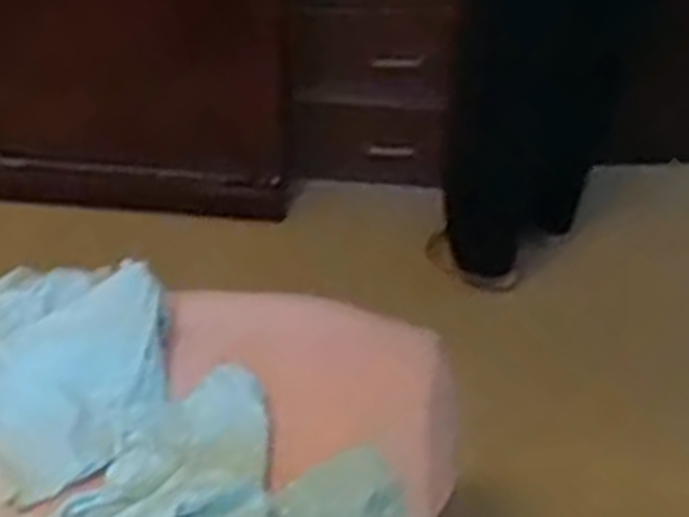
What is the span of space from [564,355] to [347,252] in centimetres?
49.0

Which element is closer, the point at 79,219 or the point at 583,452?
the point at 583,452

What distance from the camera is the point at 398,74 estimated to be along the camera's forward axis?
6.815 ft

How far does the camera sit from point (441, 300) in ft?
7.35

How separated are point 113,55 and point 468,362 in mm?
921

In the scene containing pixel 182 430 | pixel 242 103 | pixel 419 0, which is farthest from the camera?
pixel 242 103

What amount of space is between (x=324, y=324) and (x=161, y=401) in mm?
221

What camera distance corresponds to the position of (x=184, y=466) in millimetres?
1070

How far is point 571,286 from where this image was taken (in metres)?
2.15

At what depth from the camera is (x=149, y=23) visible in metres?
2.16

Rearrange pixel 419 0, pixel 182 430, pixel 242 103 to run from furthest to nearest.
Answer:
1. pixel 242 103
2. pixel 419 0
3. pixel 182 430

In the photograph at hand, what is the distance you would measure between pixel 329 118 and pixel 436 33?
0.919 feet

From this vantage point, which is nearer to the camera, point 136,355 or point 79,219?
point 136,355

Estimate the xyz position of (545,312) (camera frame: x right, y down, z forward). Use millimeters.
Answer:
(391, 105, 2138)

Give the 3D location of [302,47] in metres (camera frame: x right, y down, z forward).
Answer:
(-0.076, -0.390, 2.079)

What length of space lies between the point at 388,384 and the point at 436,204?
995 millimetres

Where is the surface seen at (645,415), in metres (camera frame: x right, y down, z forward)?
(0.575, 0.299, 2.087)

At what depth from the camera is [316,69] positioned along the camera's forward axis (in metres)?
2.12

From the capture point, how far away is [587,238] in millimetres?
2138

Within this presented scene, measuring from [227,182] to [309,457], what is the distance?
3.441 feet

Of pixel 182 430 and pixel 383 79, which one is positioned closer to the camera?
pixel 182 430

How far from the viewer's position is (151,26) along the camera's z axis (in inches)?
85.44

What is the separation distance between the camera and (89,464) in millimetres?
1080
